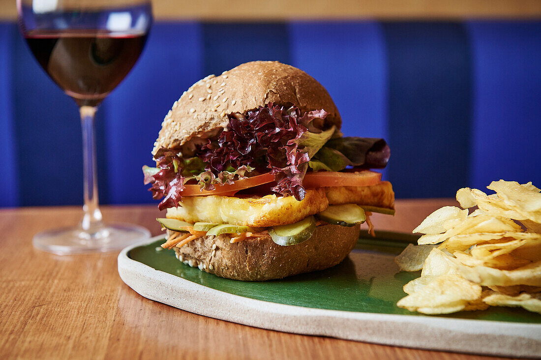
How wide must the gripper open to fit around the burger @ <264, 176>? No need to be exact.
About 12 centimetres
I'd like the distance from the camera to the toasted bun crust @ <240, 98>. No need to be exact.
About 46 centimetres
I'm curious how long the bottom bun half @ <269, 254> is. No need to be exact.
About 10 centimetres
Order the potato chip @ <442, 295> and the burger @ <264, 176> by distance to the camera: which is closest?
The potato chip
